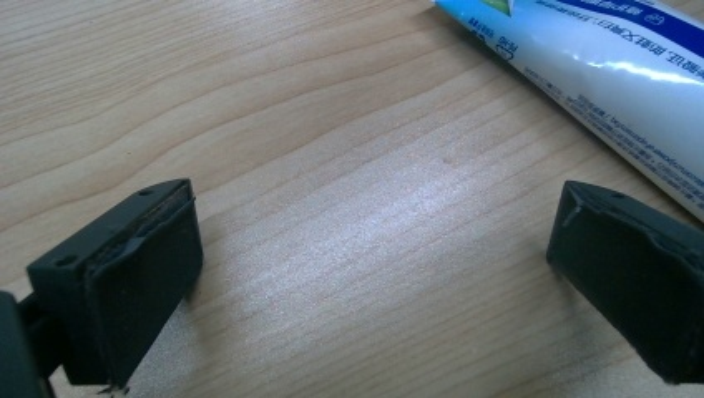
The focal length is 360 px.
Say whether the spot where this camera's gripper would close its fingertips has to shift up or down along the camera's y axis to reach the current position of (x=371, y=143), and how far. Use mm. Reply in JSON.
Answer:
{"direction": "up", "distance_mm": 19}

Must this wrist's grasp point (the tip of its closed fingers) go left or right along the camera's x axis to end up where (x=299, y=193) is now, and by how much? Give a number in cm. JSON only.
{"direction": "left", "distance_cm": 2.5}

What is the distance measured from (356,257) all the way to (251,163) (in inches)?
1.68

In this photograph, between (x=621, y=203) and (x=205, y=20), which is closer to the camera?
(x=621, y=203)

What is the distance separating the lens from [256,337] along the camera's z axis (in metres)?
0.091

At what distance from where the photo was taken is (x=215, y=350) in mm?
89

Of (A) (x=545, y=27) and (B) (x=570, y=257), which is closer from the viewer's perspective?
(B) (x=570, y=257)

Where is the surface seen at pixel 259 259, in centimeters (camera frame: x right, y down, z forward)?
(-2.5, 1.6, 9.8)

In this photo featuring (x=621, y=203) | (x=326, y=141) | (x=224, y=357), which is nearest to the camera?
(x=621, y=203)

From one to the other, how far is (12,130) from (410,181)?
0.408ft

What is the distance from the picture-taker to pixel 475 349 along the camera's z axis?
0.297ft

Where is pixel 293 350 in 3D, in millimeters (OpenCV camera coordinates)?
(-15, 38, 90)

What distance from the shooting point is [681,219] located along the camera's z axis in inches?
3.91

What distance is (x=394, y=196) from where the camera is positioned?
0.347 ft

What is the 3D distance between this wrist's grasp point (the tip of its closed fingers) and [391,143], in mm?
20

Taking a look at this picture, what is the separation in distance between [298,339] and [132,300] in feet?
0.136

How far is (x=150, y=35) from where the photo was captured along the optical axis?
12.7cm

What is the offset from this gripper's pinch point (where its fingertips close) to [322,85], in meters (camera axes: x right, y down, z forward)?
(-0.020, -0.040, 0.009)

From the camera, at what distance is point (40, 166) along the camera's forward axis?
10.7 centimetres

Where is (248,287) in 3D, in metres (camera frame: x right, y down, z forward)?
(-0.027, 0.023, 0.095)

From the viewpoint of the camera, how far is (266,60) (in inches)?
4.88

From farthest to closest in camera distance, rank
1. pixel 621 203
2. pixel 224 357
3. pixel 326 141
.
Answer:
pixel 326 141, pixel 224 357, pixel 621 203

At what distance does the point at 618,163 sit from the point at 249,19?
0.439 feet

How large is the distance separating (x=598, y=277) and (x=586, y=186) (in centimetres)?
1.9

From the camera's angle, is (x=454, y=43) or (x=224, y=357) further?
(x=454, y=43)

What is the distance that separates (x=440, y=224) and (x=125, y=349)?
7.9 cm

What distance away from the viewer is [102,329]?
0.056 meters
